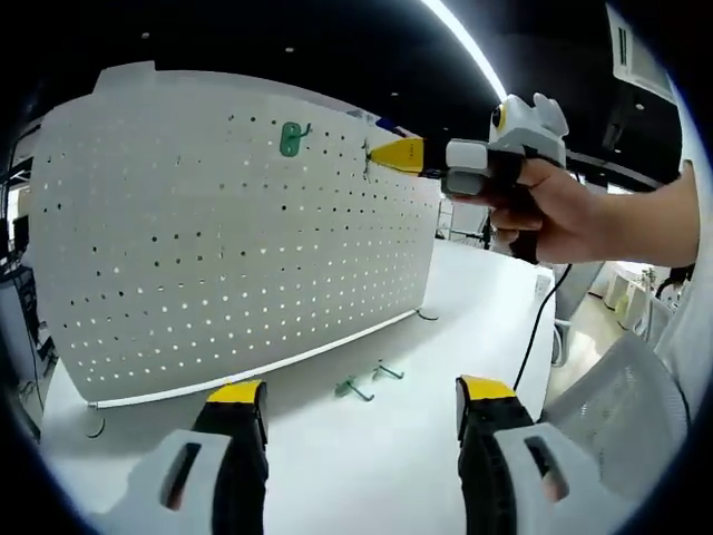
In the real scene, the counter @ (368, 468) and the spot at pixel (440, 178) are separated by 29.1 centimetres, point to point.
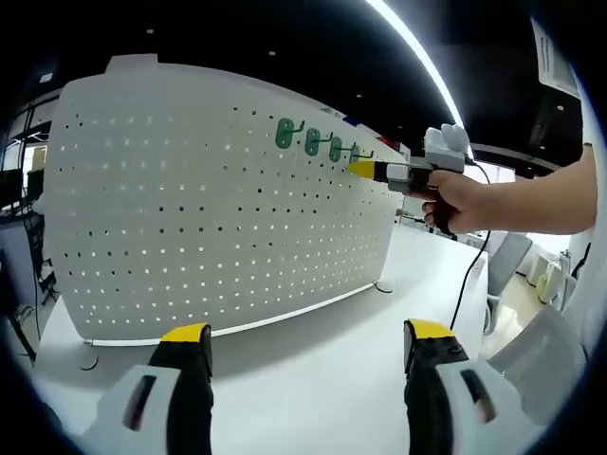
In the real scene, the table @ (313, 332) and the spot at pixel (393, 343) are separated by 15.4 centimetres, point to point.
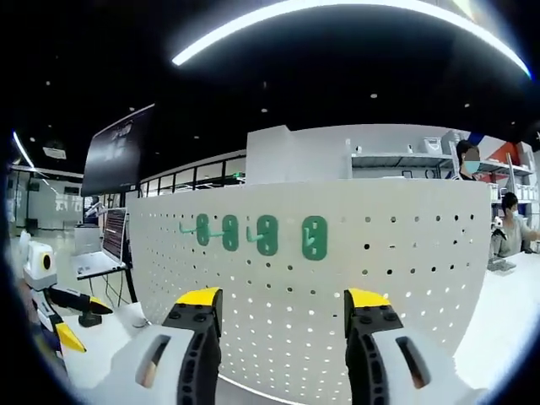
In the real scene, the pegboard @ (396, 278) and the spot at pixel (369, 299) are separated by 8.3 centimetres, point to point.
